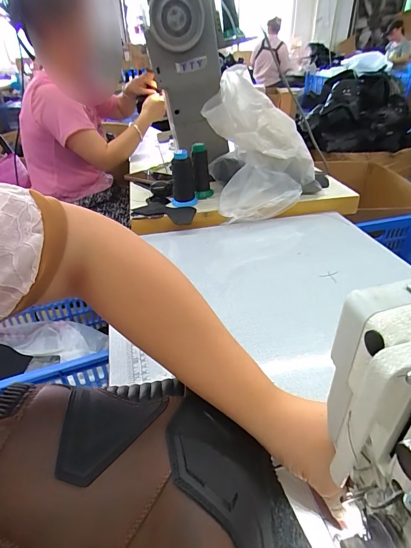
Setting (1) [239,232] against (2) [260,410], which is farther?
(1) [239,232]

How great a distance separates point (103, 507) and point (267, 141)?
2.393 ft

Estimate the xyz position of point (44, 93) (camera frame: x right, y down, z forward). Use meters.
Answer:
(-0.464, -0.522, 0.956)

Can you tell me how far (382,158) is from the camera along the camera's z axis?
1.72 metres

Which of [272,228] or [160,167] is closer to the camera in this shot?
[272,228]

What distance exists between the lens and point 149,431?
259 mm

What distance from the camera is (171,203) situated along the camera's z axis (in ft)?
2.53

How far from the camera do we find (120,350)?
44.0 centimetres

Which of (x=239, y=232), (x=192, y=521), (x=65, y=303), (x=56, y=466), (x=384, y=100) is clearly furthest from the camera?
(x=384, y=100)

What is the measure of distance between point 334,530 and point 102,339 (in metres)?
0.79

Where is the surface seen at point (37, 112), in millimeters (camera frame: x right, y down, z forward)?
(-501, -481, 985)

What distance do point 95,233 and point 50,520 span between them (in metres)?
0.20

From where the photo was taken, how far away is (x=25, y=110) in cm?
99.7

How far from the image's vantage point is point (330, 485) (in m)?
0.26

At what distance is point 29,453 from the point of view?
242 mm

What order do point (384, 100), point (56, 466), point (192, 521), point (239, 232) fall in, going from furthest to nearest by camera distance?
point (384, 100)
point (239, 232)
point (56, 466)
point (192, 521)

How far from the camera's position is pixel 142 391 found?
11.69 inches

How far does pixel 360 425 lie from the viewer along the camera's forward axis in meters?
0.14

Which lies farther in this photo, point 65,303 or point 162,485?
point 65,303

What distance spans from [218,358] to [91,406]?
4.43 inches

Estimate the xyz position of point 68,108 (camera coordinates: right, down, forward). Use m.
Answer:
(-0.401, -0.485, 0.970)

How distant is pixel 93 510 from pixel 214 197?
0.68 m

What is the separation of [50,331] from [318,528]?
84.8 cm
